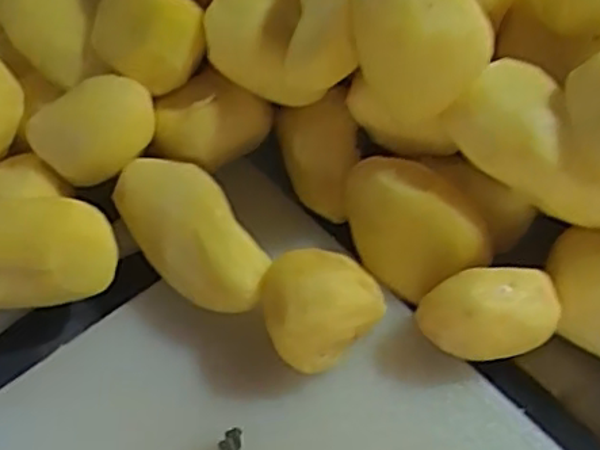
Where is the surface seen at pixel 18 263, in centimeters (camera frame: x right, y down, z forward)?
(-13.1, 1.8, 35.6)

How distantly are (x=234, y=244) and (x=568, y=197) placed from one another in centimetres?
16.4

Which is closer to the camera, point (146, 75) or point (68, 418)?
point (68, 418)

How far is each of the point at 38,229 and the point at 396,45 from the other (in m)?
0.189

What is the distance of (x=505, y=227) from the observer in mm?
406

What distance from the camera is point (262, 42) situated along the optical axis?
402 mm

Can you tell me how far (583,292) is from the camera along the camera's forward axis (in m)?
0.369

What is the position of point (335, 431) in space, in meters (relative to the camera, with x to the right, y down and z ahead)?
(0.016, 0.094, 0.346)

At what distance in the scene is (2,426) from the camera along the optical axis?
1.172 feet

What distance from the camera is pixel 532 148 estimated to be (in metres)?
0.365

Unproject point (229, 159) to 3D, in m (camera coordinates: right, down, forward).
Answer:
(-0.040, -0.038, 0.435)

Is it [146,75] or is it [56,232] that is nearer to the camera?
[56,232]

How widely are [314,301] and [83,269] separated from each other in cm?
11.2

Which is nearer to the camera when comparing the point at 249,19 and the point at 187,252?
the point at 187,252

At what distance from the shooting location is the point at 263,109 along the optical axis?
0.417 m

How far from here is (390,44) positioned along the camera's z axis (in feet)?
1.174

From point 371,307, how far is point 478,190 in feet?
0.292

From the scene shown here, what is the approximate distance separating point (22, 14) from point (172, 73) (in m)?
0.091

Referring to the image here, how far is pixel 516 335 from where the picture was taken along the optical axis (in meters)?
0.367

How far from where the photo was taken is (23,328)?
380mm

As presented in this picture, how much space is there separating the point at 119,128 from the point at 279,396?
0.159 metres
